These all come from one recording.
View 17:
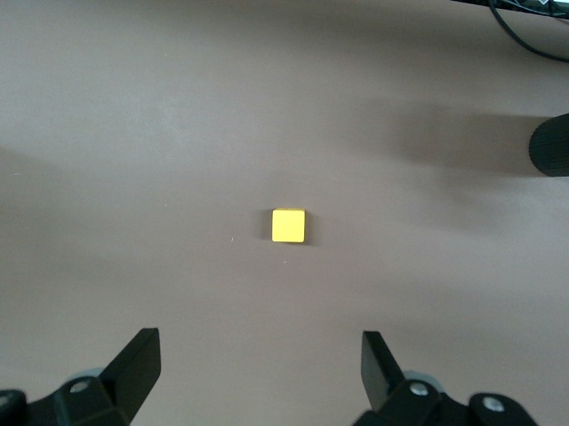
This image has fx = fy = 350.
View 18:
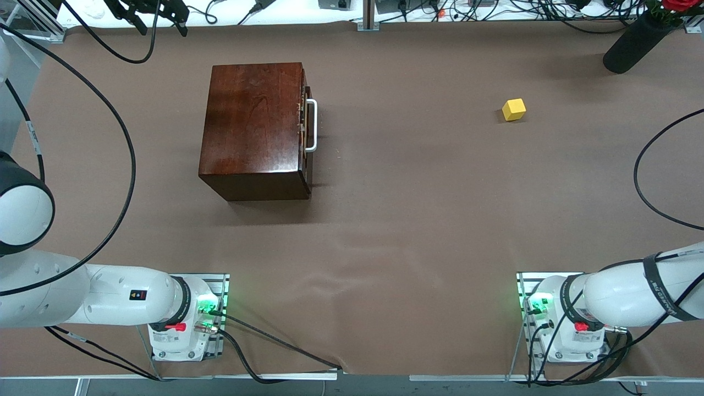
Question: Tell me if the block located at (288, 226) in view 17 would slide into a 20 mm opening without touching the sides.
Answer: nope

